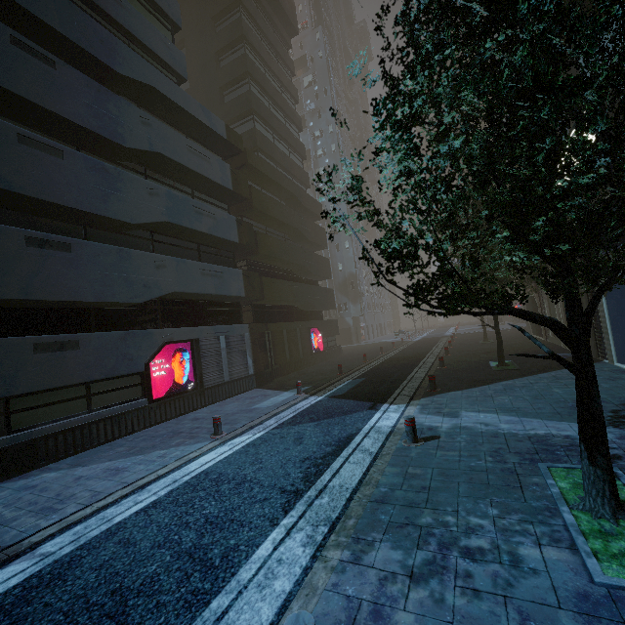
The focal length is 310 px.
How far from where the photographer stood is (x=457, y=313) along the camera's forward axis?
3.33 meters

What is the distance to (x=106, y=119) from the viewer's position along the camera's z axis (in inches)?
448

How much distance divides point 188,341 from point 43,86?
9440 millimetres

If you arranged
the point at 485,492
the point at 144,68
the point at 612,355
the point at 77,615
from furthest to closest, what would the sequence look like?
the point at 144,68 > the point at 612,355 > the point at 485,492 > the point at 77,615

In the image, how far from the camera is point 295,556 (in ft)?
12.6

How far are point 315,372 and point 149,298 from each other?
11281 mm

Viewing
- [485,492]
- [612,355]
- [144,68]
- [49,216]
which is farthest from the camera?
[144,68]

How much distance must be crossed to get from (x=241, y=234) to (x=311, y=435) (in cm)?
1275

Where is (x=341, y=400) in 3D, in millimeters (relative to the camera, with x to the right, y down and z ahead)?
(1072, 3288, 11625)

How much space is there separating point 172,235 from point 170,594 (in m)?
14.2

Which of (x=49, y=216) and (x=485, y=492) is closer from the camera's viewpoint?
(x=485, y=492)

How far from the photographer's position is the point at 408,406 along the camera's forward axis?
9617mm

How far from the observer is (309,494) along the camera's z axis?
17.2 ft

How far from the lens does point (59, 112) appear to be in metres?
9.95

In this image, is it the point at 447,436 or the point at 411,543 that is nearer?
the point at 411,543

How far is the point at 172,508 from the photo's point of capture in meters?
5.36

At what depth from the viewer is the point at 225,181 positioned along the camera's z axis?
17.0m

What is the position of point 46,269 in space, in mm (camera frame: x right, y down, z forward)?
(-7704, -1258, 9047)

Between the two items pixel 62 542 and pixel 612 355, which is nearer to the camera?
pixel 62 542

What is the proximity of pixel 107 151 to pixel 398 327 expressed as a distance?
238ft

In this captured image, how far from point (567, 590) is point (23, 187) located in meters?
13.5

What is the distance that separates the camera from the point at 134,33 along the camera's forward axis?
1423 cm

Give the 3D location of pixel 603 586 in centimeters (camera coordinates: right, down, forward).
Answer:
(265, 250, 285)
